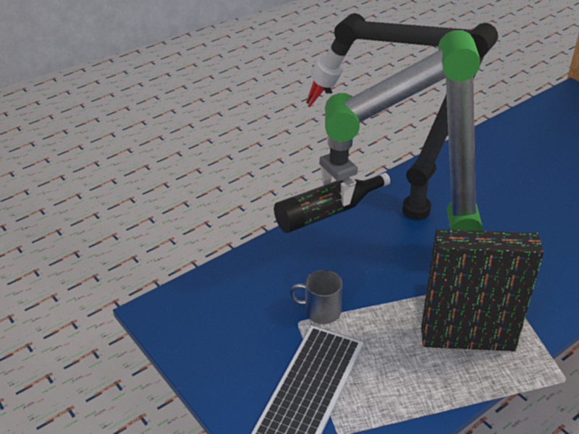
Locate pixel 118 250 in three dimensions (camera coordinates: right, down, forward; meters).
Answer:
(-0.729, 0.143, 3.177)

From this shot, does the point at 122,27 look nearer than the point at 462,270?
No

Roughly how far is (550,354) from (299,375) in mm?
573

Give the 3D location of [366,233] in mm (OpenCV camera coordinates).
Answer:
(208, 46, 2009)

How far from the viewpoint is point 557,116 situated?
8.007 ft

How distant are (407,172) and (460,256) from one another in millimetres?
495

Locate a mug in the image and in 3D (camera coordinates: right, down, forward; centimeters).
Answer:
[321,304], at (7.4, 20.3, 172.2)

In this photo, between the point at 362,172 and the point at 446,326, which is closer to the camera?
the point at 446,326

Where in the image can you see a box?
(479, 288)

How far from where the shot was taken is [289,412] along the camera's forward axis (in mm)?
1557

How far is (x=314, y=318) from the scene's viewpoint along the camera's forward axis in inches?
69.34

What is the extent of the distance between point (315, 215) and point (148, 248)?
1.609 meters

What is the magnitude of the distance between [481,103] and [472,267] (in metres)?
2.690

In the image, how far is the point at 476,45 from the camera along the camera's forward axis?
1658 millimetres

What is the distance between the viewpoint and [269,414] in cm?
155.4

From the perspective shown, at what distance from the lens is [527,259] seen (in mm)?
1510

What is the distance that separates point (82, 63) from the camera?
4435mm

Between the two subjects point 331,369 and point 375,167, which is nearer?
point 331,369

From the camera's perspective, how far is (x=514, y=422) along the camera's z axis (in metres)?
2.504
